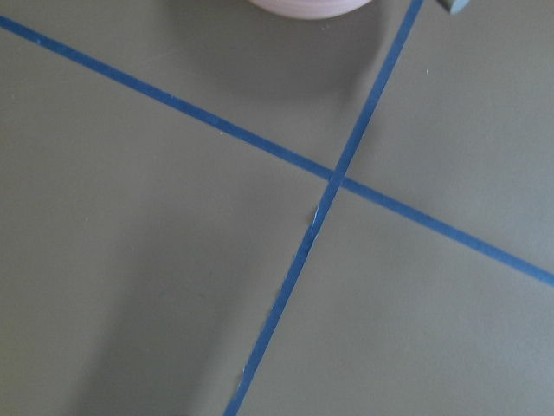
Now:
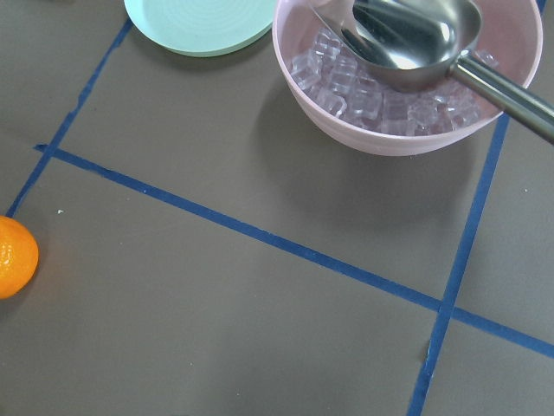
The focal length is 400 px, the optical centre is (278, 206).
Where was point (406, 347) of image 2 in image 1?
[295, 211]
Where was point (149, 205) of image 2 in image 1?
[43, 58]
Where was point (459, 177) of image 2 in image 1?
[367, 53]
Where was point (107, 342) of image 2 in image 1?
[0, 195]
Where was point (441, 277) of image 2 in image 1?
[336, 149]
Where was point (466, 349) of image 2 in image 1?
[349, 215]
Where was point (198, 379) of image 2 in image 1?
[94, 232]
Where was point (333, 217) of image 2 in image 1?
[239, 85]
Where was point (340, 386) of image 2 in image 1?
[231, 243]
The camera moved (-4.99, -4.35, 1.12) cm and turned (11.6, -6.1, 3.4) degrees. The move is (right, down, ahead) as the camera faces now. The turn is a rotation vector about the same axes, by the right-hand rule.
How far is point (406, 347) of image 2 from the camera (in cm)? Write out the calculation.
In image 1: (295, 211)
Lens distortion: small
With the camera's turn undone = (295, 211) rotated by (-11.6, 6.1, -3.4) degrees = (342, 291)
Disparity in x = 342 − 406 = -64 px
Pixels from centre = 342 − 278 = 64 px
Depth = (focal length × move right − pixels from centre × move ahead) ÷ disparity = (400 × (-4.99) − 64 × 1.12) ÷ (-64) = (-1996 − 71.68) ÷ (-64) = -2067.68 ÷ (-64) = 32.3 cm
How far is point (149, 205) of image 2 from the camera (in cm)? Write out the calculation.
In image 1: (43, 58)
Lens distortion: small
With the camera's turn undone = (43, 58) rotated by (-11.6, 6.1, -3.4) degrees = (101, 161)
Disparity in x = 101 − 149 = -48 px
Pixels from centre = 101 − 278 = -177 px
Depth = (focal length × move right − pixels from centre × move ahead) ÷ disparity = (400 × (-4.99) − (-177) × 1.12) ÷ (-48) = (-1996 − (-198.24)) ÷ (-48) = -1797.76 ÷ (-48) = 37.5 cm
